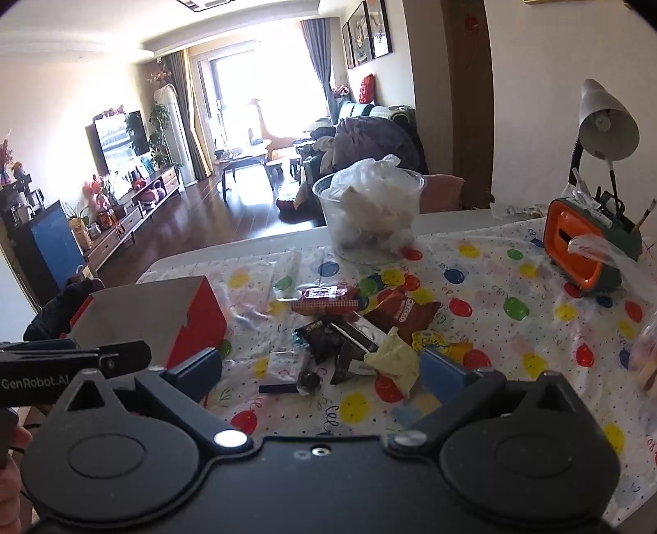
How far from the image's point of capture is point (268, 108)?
4148 mm

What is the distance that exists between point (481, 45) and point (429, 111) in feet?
2.57

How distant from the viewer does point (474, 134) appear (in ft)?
6.51

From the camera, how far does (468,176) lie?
216.8 cm

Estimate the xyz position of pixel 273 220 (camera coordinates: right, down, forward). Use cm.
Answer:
(-46.4, -55.9, 282.1)

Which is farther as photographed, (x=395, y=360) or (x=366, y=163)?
(x=366, y=163)

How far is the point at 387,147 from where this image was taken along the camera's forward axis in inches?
72.17

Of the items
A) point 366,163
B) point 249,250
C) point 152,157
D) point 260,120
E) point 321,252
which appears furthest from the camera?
point 260,120

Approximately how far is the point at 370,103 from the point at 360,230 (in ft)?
9.44

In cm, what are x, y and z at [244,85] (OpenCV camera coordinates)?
(-122.3, -302.7, 396.6)

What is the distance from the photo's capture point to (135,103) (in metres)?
3.17

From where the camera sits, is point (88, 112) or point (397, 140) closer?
point (397, 140)

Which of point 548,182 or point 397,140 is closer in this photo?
point 548,182

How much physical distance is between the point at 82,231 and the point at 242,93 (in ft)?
10.86

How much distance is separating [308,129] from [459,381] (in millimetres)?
4826

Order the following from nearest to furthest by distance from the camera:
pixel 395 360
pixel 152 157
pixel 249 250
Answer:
1. pixel 395 360
2. pixel 249 250
3. pixel 152 157

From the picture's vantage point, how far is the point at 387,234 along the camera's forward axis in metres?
0.58

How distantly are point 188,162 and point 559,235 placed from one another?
5.00m

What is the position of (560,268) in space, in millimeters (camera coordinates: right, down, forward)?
(499, -25, 498)

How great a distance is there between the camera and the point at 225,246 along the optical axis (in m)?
0.77

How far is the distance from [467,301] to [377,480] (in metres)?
0.49

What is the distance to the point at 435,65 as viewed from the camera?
1665 millimetres

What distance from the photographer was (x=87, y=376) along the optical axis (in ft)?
0.22
